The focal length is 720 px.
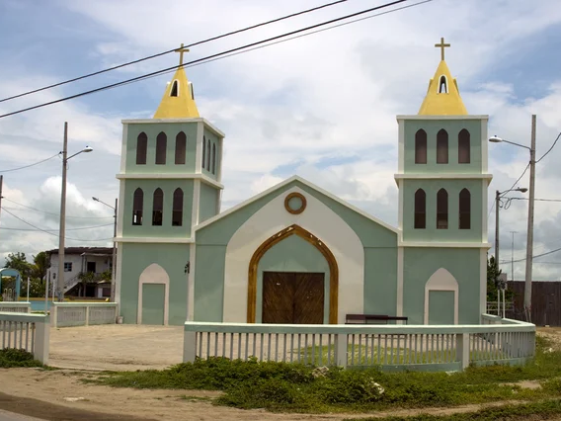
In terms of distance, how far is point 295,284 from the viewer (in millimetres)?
26935

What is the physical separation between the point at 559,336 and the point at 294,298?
387 inches

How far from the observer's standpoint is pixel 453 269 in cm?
2650

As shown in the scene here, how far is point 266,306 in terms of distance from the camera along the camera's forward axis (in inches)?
1061

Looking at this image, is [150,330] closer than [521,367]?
No

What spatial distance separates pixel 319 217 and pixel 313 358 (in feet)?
48.4

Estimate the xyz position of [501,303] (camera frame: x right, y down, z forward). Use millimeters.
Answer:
(9766, 4130, 31947)

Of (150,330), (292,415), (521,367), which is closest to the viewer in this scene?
(292,415)

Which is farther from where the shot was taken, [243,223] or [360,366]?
[243,223]

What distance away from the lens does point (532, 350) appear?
16.3 m

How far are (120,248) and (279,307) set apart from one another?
6847 mm

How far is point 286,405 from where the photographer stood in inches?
400

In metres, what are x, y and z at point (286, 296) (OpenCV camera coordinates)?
(0.24, 3.21, 26.89)

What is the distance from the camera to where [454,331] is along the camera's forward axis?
1361 cm

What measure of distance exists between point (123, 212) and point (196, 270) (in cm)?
396

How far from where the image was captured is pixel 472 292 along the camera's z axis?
86.1 feet

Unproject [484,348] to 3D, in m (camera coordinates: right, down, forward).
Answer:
(4.00, 2.70, 14.16)

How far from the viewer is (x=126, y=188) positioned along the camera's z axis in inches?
1144

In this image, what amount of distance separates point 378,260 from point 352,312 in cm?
216

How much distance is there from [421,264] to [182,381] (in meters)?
16.4

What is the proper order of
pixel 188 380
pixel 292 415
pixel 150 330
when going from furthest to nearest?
pixel 150 330, pixel 188 380, pixel 292 415

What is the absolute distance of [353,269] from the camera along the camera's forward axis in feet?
87.3
